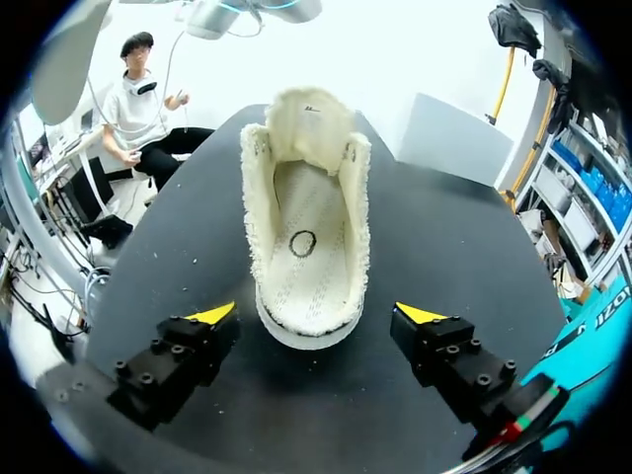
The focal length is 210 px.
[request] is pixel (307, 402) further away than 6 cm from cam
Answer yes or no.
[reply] yes
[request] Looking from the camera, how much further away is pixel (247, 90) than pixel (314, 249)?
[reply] Depth difference is 96.9 cm.
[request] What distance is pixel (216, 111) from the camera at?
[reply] I'd estimate 123.2 cm.
